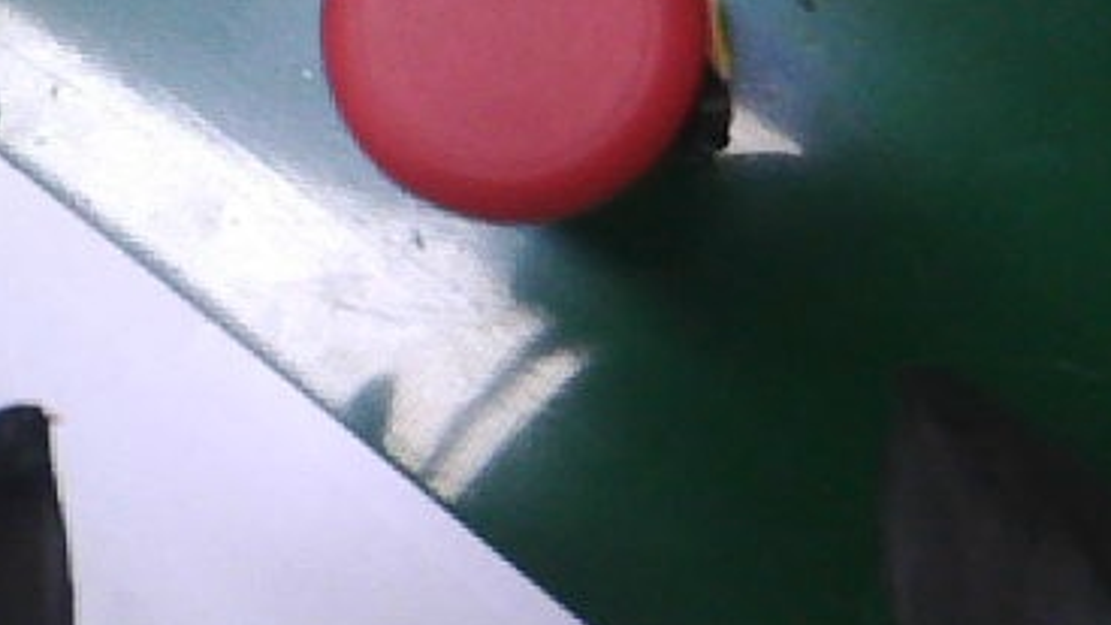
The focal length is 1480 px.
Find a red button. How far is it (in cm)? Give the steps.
Location: (511, 13)
Edges: (324, 25), (707, 25)
Apparent size = 707 − 324 = 383 px
Actual size ≈ 3.1 cm
Distance from the camera = focal length × actual size ÷ apparent size = 1480 × 3.1 ÷ 383 = 12.0 cm
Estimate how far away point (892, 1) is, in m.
0.205
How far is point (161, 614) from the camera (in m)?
0.289
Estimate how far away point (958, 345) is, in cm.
20.1
